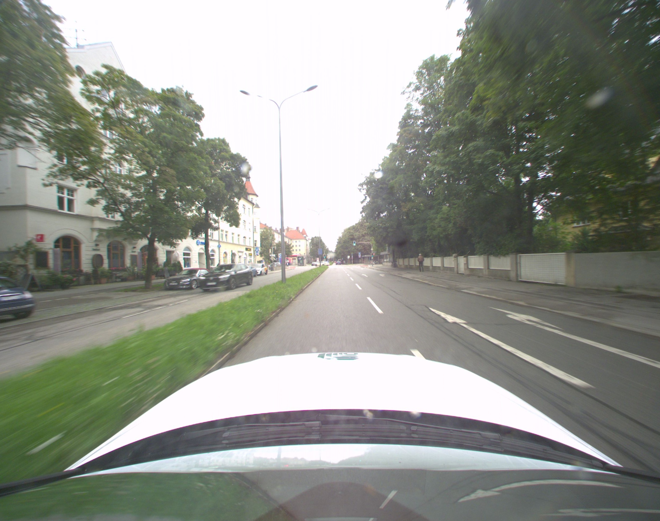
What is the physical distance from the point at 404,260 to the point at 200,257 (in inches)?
1219

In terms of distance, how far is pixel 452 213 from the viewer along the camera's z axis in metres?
20.4

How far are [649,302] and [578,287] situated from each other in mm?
3491

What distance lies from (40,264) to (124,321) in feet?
54.5

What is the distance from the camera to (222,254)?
141 feet

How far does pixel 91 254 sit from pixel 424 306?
25.6 m

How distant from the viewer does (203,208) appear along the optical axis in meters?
25.4

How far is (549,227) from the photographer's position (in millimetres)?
16739

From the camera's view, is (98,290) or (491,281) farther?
(98,290)

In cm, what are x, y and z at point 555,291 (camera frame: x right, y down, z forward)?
(889, 129, 994)

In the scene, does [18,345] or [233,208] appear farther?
[233,208]

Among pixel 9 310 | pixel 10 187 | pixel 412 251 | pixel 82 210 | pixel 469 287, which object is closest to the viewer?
pixel 9 310

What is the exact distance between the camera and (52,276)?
1585cm

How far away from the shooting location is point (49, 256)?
17.0m

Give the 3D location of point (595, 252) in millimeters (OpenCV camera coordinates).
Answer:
(10320, -251, 9781)

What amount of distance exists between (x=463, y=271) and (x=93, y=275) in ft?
96.6

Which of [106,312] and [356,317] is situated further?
[106,312]

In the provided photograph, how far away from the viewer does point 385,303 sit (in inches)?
340

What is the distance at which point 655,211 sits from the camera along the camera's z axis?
9.11 m

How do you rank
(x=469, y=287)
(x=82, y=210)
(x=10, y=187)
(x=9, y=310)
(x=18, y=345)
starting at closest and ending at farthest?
(x=18, y=345), (x=9, y=310), (x=469, y=287), (x=10, y=187), (x=82, y=210)

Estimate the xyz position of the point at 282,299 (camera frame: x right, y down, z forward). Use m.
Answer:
(-1.71, 1.28, 8.04)

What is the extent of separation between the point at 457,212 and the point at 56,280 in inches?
1070

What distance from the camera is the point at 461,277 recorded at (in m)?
17.4
